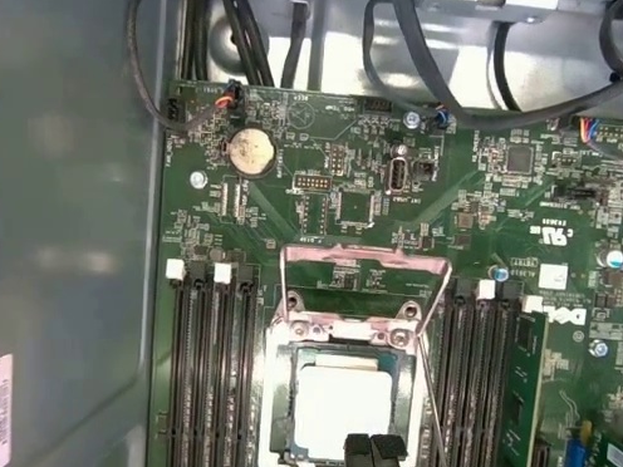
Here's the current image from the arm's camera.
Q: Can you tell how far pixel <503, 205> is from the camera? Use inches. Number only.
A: 9.1
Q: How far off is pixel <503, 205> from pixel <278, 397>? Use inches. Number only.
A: 5.5
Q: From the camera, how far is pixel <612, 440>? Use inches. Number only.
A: 7.9
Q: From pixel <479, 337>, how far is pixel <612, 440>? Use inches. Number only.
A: 2.8
